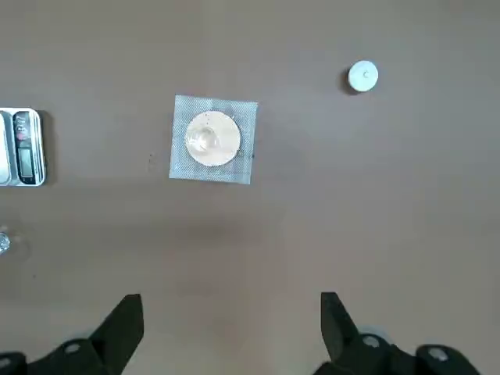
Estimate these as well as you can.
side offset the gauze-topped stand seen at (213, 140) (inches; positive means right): -1.9
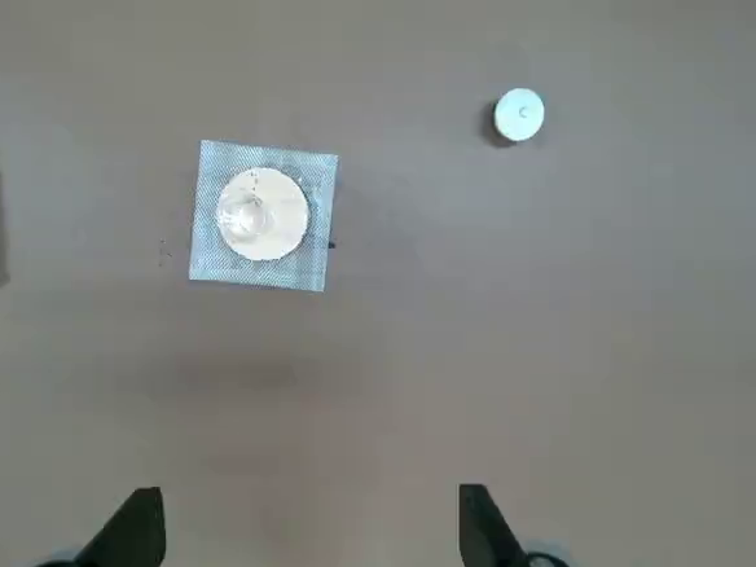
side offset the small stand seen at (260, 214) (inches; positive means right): -2.7
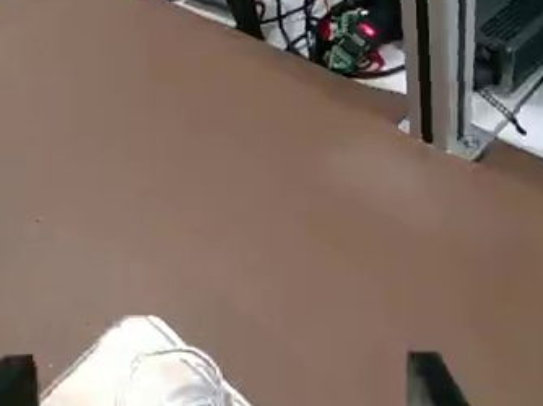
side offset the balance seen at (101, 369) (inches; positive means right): -3.9
